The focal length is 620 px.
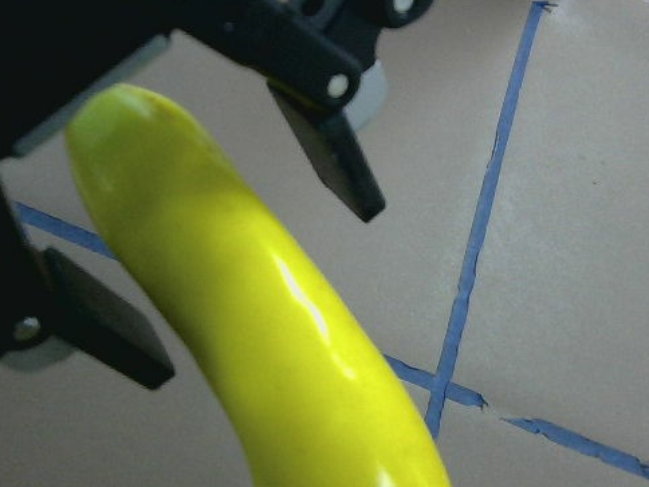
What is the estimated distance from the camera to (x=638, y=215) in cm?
44.4

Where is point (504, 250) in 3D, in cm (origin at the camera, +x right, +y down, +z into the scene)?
(11.8, 0.4, 41.0)

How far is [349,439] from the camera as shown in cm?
12.0

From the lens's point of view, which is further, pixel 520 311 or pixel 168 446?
pixel 520 311

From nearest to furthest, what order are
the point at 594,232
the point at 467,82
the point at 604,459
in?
the point at 604,459, the point at 594,232, the point at 467,82

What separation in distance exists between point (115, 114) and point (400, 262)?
0.270 meters

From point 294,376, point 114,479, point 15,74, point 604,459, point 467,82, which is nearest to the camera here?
point 15,74

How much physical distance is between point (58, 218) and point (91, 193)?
0.239 meters

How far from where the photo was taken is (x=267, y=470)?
0.412 feet

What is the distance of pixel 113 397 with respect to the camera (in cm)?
32.4

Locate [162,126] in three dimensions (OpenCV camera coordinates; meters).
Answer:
(-0.038, -0.027, 0.143)

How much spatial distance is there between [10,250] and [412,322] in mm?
295

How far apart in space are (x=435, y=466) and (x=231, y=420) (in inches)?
1.71

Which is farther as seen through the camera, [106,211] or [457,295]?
[457,295]

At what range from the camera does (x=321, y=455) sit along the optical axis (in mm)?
120

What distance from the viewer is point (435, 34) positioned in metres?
0.479

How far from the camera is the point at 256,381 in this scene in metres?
0.127

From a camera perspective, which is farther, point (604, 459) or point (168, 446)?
point (604, 459)

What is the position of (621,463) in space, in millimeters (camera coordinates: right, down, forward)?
(172, 128, 366)

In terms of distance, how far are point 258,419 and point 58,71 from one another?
0.075 m

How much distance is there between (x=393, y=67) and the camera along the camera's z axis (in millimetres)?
457

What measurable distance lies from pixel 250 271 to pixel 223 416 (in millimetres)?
221

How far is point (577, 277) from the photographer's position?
412 mm
